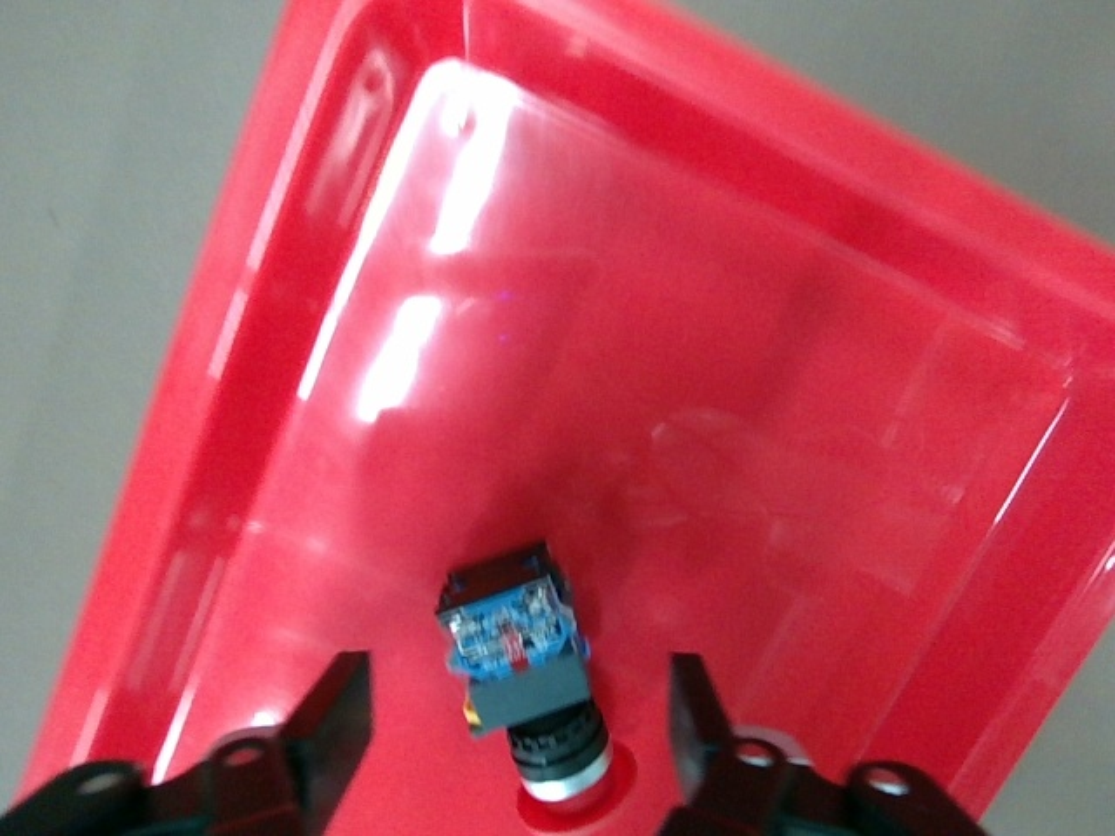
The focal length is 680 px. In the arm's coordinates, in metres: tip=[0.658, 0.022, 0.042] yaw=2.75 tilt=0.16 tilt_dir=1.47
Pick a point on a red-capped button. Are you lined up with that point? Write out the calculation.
Red-capped button: at (514, 648)
Where the gripper would land: (521, 647)
Error right in the image ≈ -0.002 m
Error up in the image ≈ 0.000 m
Image right, in the arm's axes = (cos(yaw), sin(yaw)) = (cos(2.75), sin(2.75)) = (-0.924, 0.382)
Image up, in the arm's axes = (-sin(yaw), cos(yaw)) = (-0.382, -0.924)
Move = error right · image right + error up · image up = -0.002 · (-0.924, 0.382) + 0.000 · (-0.382, -0.924) = (0.002, -0.001) m
New position = tip + move = (0.658, 0.022) + (0.002, -0.001) = (0.660, 0.021) m
Length of the move = √(0.002² + (-0.001)²) = 0.002 m
Lined up (within 0.02 m)? 0.002 < 0.02, so yes
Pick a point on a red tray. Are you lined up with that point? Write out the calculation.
Red tray: at (697, 349)
Where the gripper would land: (521, 647)
Error right in the image ≈ 0.053 m
Error up in the image ≈ 0.074 m
Image right, in the arm's axes = (cos(yaw), sin(yaw)) = (cos(2.75), sin(2.75)) = (-0.924, 0.382)
Image up, in the arm's axes = (-sin(yaw), cos(yaw)) = (-0.382, -0.924)
Move = error right · image right + error up · image up = 0.053 · (-0.924, 0.382) + 0.074 · (-0.382, -0.924) = (-0.077, -0.048) m
New position = tip + move = (0.658, 0.022) + (-0.077, -0.048) = (0.581, -0.026) m
Length of the move = √((-0.077)² + (-0.048)²) = 0.091 m
Lined up (within 0.02 m)? 0.091 ≥ 0.02, so no
